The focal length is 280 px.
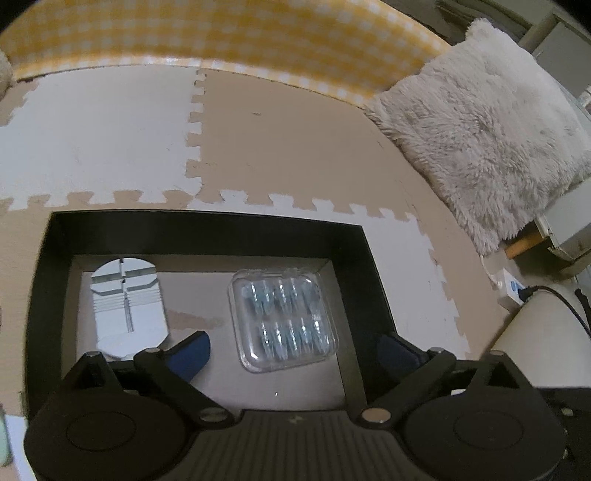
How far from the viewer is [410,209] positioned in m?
0.358

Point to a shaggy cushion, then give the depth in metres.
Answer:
[484,122], 0.314 metres

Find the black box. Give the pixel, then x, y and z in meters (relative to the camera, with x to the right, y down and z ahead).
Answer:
[207,229], at (-0.052, -0.024, 0.158)

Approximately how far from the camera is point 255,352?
184mm

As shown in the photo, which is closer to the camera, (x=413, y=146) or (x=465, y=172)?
(x=465, y=172)

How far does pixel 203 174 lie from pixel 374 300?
192 mm

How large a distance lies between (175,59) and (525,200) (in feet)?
2.047

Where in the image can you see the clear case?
(283, 320)

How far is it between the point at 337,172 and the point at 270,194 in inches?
4.26

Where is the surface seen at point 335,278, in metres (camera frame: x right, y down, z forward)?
(0.031, 0.006, 0.209)

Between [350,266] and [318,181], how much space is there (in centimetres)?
14.7

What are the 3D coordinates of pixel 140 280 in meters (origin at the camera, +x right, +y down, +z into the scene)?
(-0.097, 0.007, 0.155)

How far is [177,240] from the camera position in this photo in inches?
6.27

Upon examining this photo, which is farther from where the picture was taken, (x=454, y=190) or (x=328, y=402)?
(x=454, y=190)

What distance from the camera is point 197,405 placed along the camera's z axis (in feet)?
0.212

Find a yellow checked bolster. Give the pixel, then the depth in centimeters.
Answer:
(222, 41), 30.6 centimeters

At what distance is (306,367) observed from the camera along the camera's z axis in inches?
7.68

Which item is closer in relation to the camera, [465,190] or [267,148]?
[267,148]

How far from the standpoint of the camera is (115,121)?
23.0 centimetres

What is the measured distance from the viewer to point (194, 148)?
0.254 meters

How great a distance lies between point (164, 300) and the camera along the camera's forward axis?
17.4 centimetres
